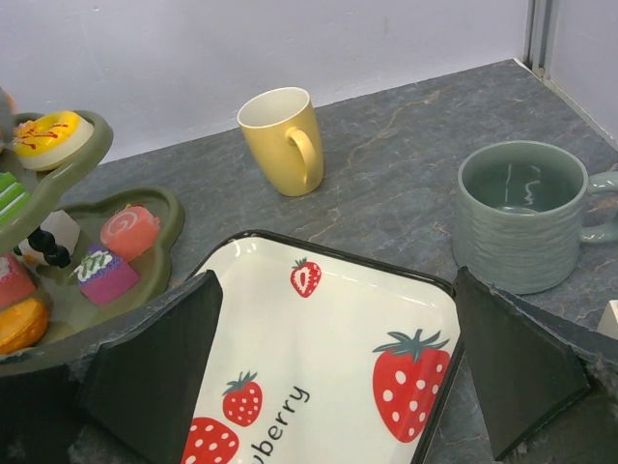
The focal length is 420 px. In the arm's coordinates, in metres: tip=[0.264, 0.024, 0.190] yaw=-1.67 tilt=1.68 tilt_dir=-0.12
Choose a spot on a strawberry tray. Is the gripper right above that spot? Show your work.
Strawberry tray: at (335, 355)
Going straight down, the gripper lands at: (398, 450)
Error right in the image ~ -0.042 m
Error up in the image ~ 0.073 m
Image right, in the arm's axes = (cos(yaw), sin(yaw)) = (cos(-1.67), sin(-1.67)) = (-0.099, -0.995)
Image up, in the arm's axes = (-sin(yaw), cos(yaw)) = (0.995, -0.099)
Move = error right * image right + error up * image up = -0.042 * (-0.099, -0.995) + 0.073 * (0.995, -0.099) = (0.077, 0.035) m
New position = tip + move = (0.264, 0.024) + (0.077, 0.035) = (0.341, 0.059) m
Length of the move = sqrt(0.077**2 + 0.035**2) = 0.085 m
Lined up (within 0.02 m)? 0.085 >= 0.02, so no
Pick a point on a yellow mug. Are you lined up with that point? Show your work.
Yellow mug: at (275, 145)
Going straight down, the gripper lands at: (398, 450)
Error right in the image ~ -0.089 m
Error up in the image ~ 0.270 m
Image right, in the arm's axes = (cos(yaw), sin(yaw)) = (cos(-1.67), sin(-1.67)) = (-0.099, -0.995)
Image up, in the arm's axes = (-sin(yaw), cos(yaw)) = (0.995, -0.099)
Move = error right * image right + error up * image up = -0.089 * (-0.099, -0.995) + 0.270 * (0.995, -0.099) = (0.277, 0.062) m
New position = tip + move = (0.264, 0.024) + (0.277, 0.062) = (0.541, 0.086) m
Length of the move = sqrt(0.277**2 + 0.062**2) = 0.284 m
Lined up (within 0.02 m)? 0.284 >= 0.02, so no
